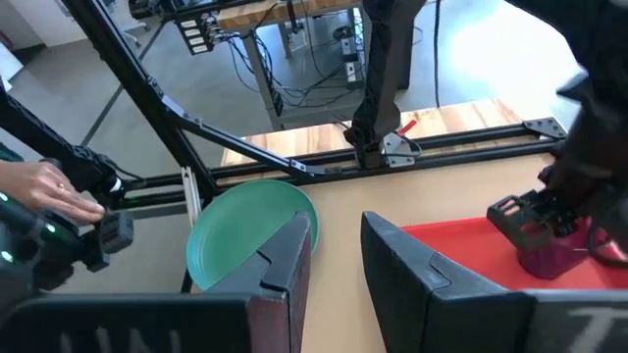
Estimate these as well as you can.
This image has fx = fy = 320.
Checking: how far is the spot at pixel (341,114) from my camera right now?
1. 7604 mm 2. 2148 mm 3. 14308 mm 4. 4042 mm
2
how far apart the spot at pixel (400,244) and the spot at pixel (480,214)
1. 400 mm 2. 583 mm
2
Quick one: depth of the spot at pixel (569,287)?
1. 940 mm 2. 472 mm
2
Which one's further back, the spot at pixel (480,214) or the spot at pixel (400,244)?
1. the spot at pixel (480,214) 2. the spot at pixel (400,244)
1
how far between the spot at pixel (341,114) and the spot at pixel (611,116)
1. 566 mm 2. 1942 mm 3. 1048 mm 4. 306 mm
2
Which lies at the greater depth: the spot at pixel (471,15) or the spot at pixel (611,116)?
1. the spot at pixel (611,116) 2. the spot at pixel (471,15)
2
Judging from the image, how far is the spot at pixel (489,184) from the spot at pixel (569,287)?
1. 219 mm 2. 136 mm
1
